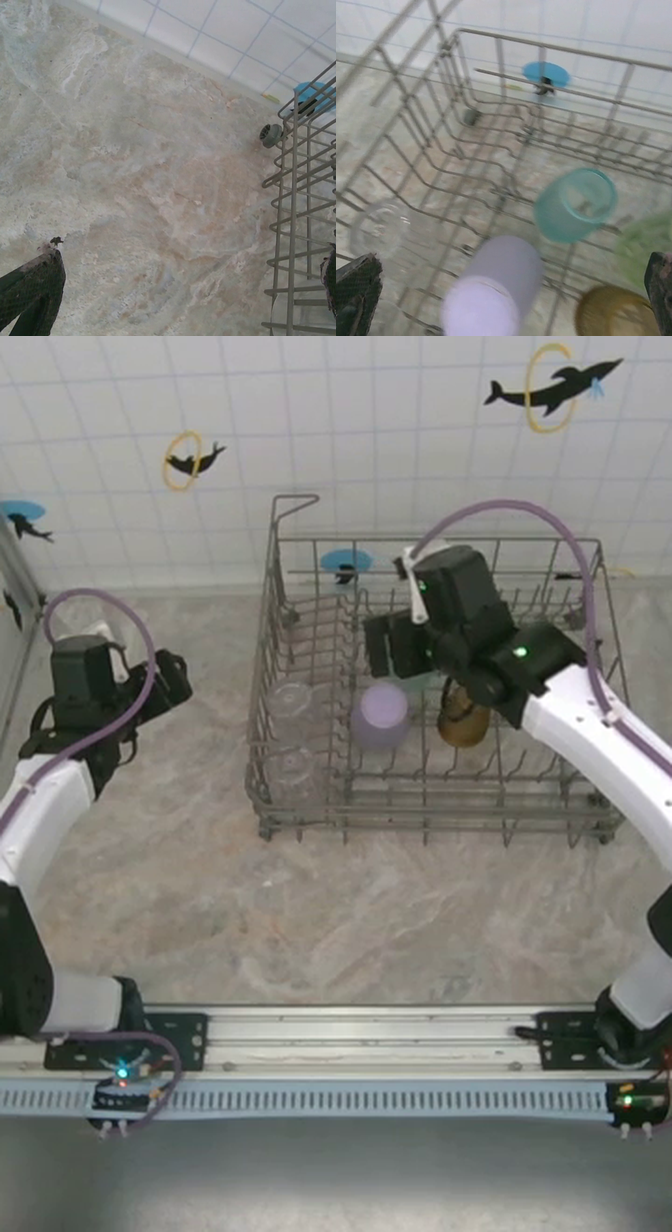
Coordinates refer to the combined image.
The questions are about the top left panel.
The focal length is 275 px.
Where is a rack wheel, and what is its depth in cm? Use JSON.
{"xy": [272, 134], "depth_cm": 37.6}
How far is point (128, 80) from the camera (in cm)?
35.9
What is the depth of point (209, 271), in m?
0.294
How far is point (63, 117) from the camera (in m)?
0.300
